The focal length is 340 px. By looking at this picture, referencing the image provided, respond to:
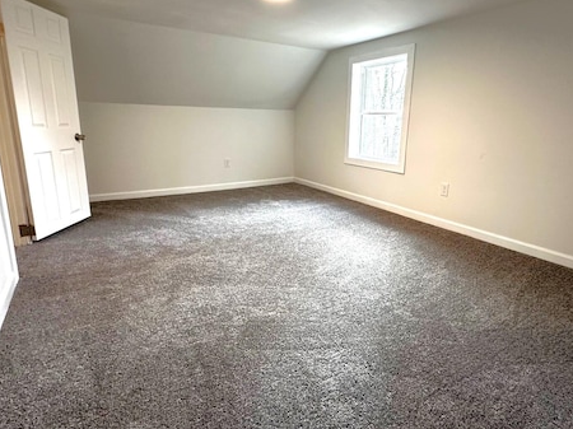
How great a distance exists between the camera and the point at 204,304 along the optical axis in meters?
2.10

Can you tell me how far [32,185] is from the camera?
10.1 feet

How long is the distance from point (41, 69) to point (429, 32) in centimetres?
353

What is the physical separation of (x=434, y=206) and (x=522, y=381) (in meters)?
2.25

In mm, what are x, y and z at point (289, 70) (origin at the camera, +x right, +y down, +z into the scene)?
(65, -1987, 4640)

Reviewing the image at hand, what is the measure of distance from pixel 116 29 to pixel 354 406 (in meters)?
3.90

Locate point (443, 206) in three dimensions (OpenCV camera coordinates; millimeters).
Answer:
(1612, -84, 3347)

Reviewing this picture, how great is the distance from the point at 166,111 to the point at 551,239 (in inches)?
178

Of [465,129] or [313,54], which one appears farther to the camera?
[313,54]

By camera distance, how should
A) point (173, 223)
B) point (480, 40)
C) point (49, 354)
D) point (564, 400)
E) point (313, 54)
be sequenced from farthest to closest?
point (313, 54)
point (173, 223)
point (480, 40)
point (49, 354)
point (564, 400)

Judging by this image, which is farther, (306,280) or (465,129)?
(465,129)

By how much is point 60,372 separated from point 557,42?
358 cm

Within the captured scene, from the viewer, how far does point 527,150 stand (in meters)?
2.56

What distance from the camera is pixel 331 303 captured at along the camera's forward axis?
2069mm

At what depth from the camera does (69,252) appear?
2946 mm

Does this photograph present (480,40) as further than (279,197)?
No

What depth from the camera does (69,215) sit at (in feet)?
11.6

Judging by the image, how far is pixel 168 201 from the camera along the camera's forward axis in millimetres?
4553

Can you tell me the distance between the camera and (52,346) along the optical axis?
70.3 inches

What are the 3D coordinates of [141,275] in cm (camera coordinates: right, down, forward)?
(-97, 41, 251)

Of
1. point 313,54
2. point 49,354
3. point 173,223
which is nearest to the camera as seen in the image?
point 49,354

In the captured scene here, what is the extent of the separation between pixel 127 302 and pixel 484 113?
3.09m

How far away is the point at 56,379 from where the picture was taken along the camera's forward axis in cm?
157
